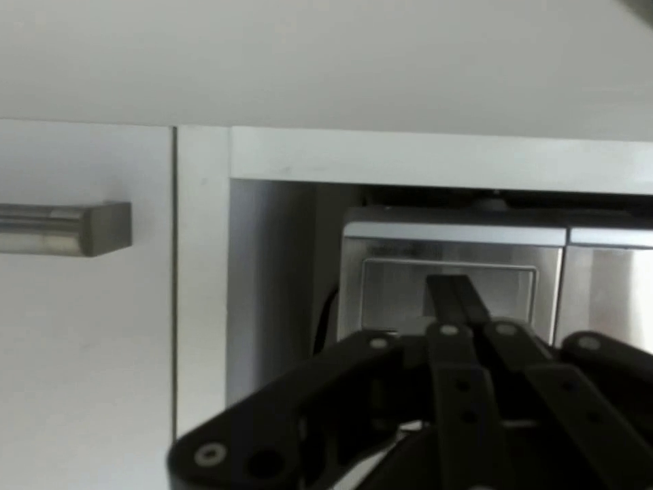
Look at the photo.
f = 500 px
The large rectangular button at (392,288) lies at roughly 19.2 centimeters from the camera.
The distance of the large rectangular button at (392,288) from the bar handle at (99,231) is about 10.4 centimeters.
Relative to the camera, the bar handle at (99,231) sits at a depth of 16.5 centimeters.
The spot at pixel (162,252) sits 18.8 centimeters from the camera.
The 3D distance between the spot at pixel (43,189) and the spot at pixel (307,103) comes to 37.4 centimeters.
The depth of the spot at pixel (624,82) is 50.5 centimeters.
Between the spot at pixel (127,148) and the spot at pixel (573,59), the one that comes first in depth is the spot at pixel (127,148).
